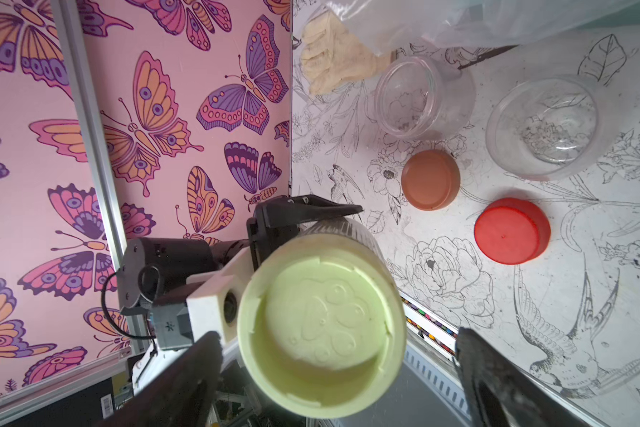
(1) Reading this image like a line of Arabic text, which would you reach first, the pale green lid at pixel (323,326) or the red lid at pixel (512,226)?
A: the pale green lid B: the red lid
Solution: B: the red lid
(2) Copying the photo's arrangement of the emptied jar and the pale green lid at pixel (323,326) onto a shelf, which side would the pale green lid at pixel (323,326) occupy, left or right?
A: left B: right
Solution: A: left
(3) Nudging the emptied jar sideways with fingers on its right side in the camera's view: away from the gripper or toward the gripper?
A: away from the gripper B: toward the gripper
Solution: B: toward the gripper
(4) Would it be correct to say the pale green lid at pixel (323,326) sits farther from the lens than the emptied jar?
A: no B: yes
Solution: A: no
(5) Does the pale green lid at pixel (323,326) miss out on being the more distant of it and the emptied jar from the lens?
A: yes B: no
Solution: A: yes
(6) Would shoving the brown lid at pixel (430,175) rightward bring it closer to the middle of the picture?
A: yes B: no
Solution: B: no
